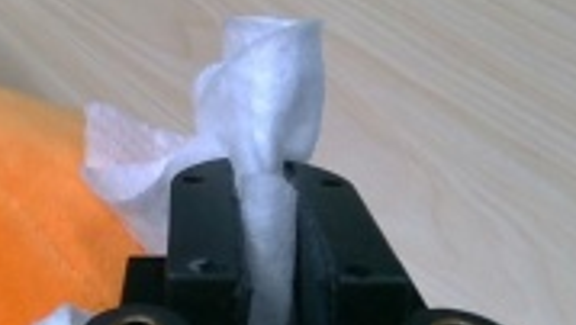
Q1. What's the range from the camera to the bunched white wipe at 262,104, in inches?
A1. 3.8 inches

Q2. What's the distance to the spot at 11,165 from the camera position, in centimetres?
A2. 10.8 centimetres

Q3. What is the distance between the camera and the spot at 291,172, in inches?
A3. 4.0 inches

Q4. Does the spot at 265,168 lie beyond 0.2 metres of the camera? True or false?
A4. false

